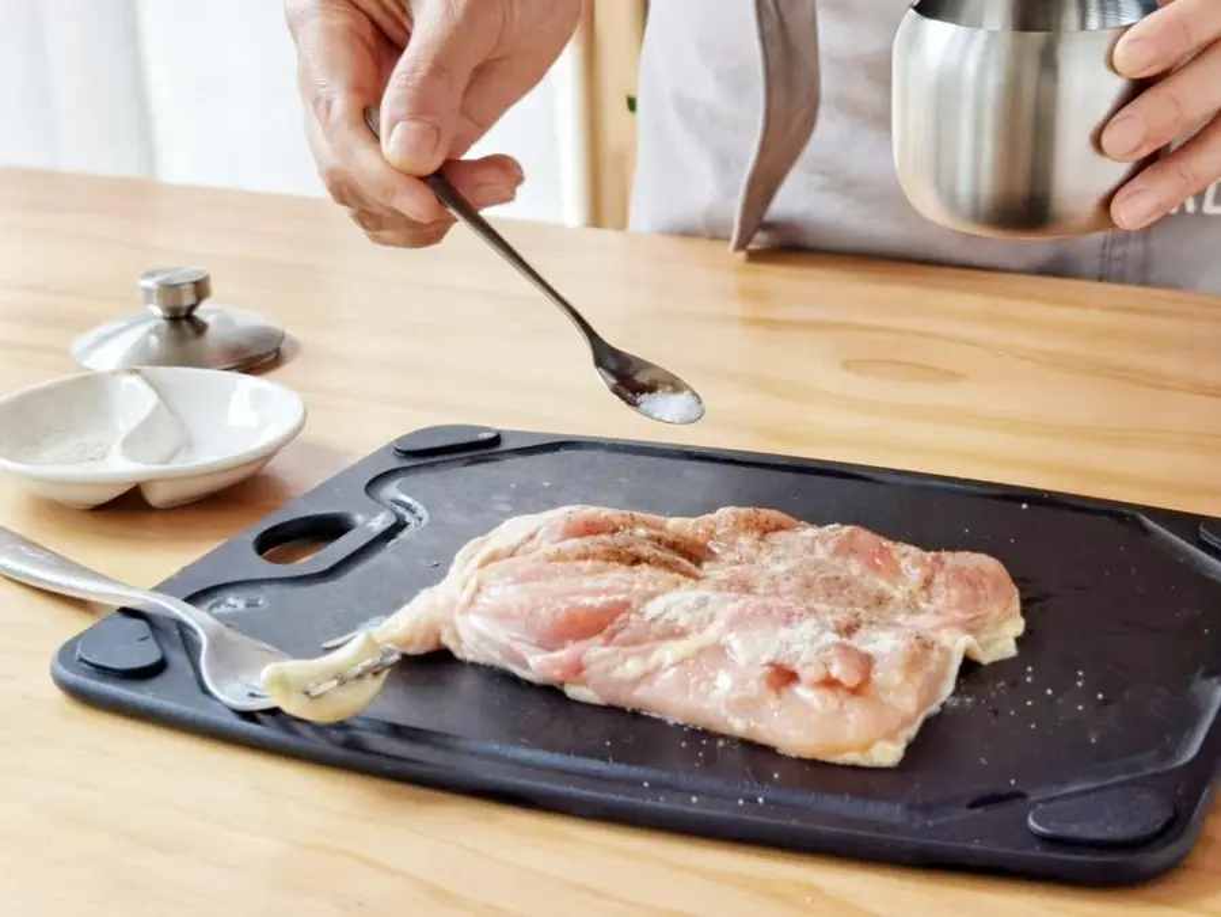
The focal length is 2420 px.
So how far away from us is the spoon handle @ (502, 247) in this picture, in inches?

Around 29.6 in.

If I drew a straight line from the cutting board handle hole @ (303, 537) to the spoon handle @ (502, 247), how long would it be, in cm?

Best guess: 11.1 cm.

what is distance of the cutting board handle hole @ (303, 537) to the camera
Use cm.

Roughly 76.1 cm.

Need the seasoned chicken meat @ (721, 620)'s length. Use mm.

close to 177 mm

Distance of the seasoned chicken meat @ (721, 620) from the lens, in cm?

Close to 66.6 cm.

